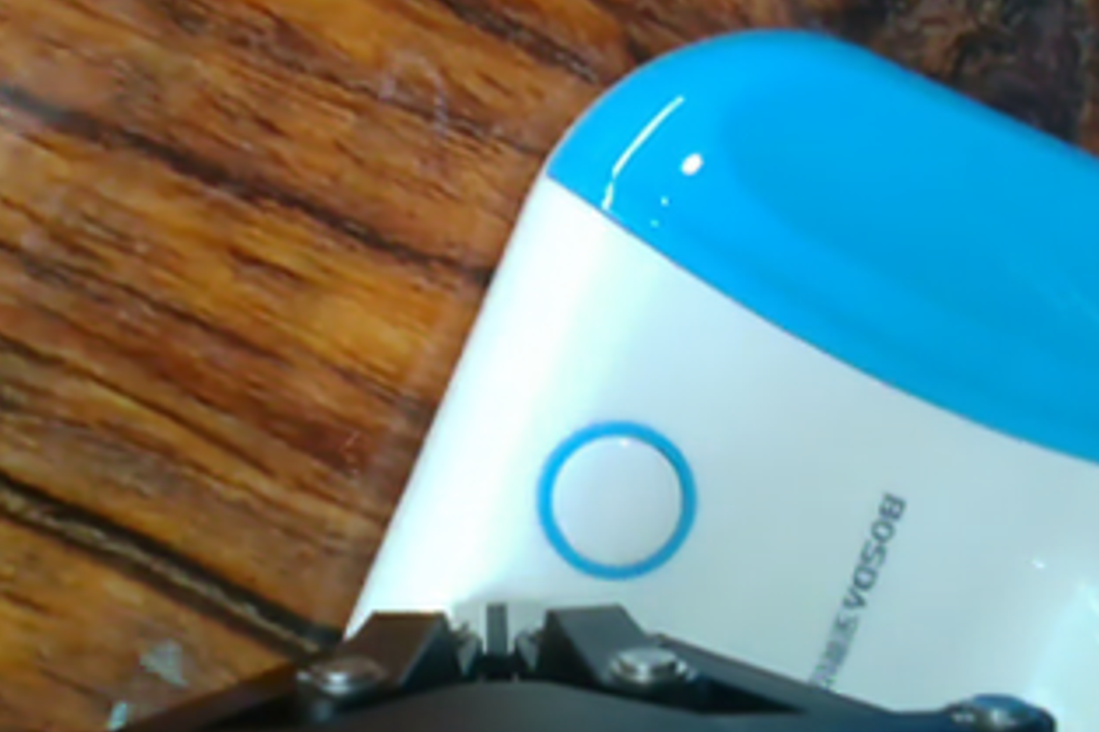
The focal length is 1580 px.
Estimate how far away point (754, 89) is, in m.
0.269
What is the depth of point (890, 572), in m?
0.270
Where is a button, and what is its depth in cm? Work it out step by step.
Position in the image: (617, 502)
Endpoints: (617, 425), (617, 579)
Span in the image = 579 - 425 = 154 px
Physical span ~ 2.5 cm
Depth = focal length * physical span / span in the image = 1580 * 2.5 / 154 = 25.6 cm
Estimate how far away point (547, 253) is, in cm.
26.6
